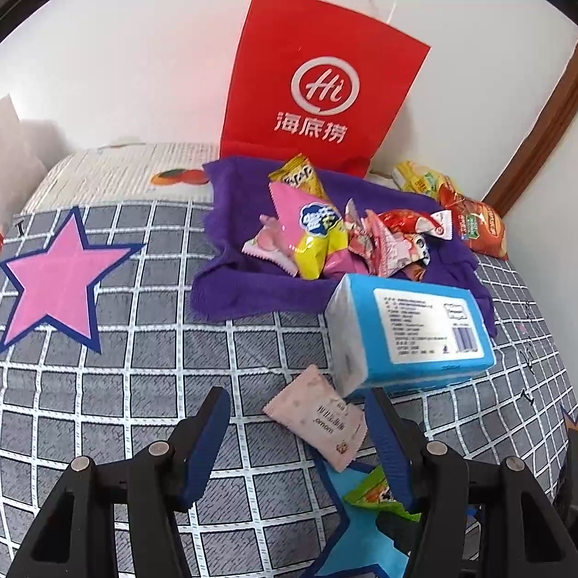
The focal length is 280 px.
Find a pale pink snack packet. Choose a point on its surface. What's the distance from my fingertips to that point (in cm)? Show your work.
Where the fingertips would meet: at (296, 394), depth ≈ 13.1 cm
Pale pink snack packet: at (308, 407), depth ≈ 20.2 cm
Forward = object depth − fingertip depth = 20.2 − 13.1 = 7.1 cm
Right of the fingertips ≈ 0.8 cm
Down from the fingertips ≈ 2.9 cm
Total distance = √(forward² + right² + down²) = √(7.1² + 0.8² + 2.9²) = 7.7 cm
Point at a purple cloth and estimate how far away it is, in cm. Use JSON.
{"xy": [236, 286], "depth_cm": 22.1}
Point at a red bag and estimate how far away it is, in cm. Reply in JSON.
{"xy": [321, 80], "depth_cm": 24.8}
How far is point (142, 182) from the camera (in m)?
0.303
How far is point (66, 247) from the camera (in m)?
0.218
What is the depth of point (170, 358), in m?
0.204
